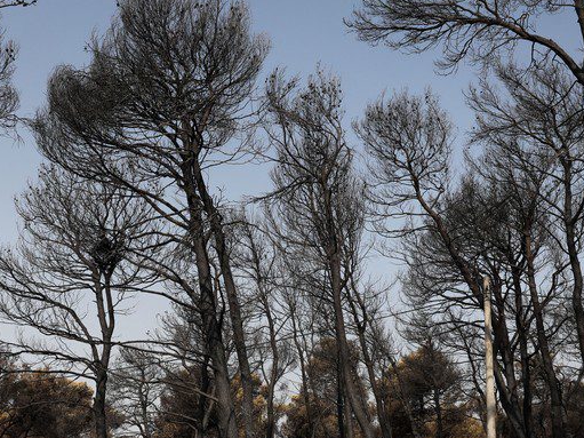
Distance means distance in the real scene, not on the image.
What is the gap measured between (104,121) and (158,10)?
6.04ft

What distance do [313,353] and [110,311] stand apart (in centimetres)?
827

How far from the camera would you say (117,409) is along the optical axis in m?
19.5

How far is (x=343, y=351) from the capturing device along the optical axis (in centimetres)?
1285

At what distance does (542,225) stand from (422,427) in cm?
1609

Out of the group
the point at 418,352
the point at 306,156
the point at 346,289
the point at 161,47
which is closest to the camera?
the point at 161,47

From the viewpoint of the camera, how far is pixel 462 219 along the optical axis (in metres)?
19.2

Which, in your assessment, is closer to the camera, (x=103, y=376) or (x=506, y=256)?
(x=103, y=376)

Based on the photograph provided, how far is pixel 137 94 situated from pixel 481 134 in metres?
5.15

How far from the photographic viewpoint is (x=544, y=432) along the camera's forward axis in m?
30.4

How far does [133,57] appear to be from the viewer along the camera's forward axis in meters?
11.2

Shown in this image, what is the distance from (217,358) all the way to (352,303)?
714cm

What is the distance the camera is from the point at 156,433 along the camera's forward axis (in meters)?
24.1

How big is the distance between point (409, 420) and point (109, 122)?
21952 mm

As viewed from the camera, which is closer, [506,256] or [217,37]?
[217,37]

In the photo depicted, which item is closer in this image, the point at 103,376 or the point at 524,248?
the point at 103,376

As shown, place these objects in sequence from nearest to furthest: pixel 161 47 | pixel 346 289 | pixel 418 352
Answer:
pixel 161 47 → pixel 346 289 → pixel 418 352

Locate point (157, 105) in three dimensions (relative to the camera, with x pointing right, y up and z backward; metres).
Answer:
(-2.08, 1.73, -11.34)

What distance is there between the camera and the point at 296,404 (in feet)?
104

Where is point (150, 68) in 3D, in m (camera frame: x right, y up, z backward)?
(-2.15, 2.27, -11.19)

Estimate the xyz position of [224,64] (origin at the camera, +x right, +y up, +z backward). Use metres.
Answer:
(-1.06, 2.37, -11.53)

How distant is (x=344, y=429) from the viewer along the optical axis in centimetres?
1693

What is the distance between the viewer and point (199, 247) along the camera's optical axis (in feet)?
37.7
